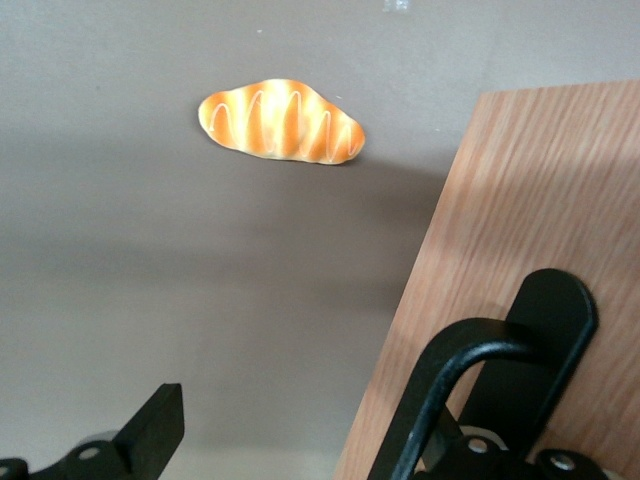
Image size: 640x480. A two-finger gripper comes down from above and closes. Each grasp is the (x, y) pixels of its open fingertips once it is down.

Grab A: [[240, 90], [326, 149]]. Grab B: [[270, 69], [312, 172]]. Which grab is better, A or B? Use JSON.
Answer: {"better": "B", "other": "too_narrow"}

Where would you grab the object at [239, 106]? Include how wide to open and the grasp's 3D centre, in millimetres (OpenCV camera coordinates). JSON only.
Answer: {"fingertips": [[281, 171], [289, 66]], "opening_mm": 84, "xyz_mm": [-32, -105, 324]}

